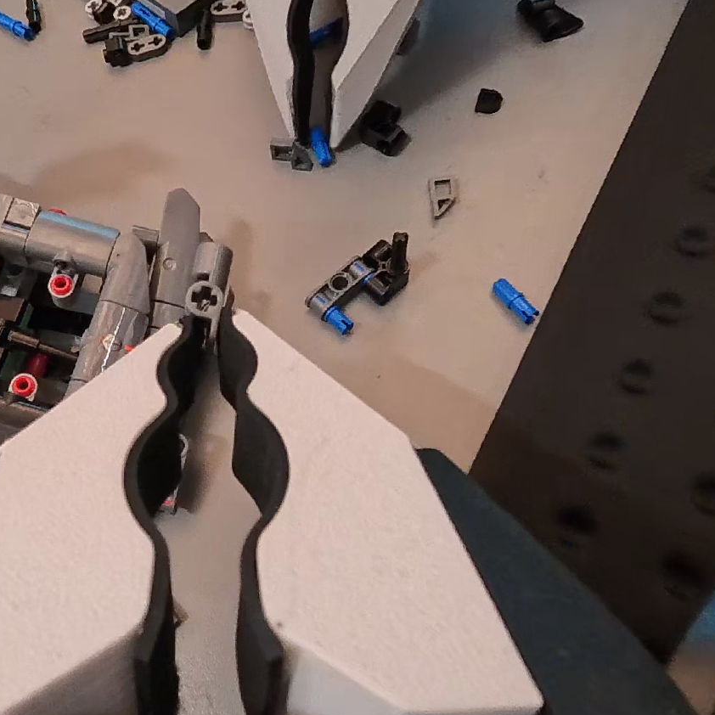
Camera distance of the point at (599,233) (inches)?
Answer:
8.7 in
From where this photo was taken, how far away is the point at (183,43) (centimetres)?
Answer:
26.9 cm
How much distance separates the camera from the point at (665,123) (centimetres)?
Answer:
23.3 cm
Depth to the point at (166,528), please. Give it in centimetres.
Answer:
19.3 cm
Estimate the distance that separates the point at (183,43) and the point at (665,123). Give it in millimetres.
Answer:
171 mm
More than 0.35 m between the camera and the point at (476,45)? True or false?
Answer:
false
